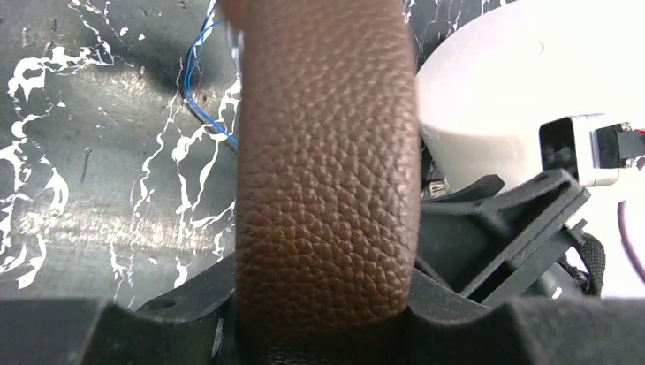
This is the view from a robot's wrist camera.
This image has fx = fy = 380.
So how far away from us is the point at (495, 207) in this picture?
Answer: 178 mm
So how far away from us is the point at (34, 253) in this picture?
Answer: 250 mm
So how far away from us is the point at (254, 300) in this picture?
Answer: 78 mm
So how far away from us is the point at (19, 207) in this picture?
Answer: 241 mm
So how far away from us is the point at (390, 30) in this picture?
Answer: 80 mm
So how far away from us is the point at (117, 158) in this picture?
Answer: 273 mm
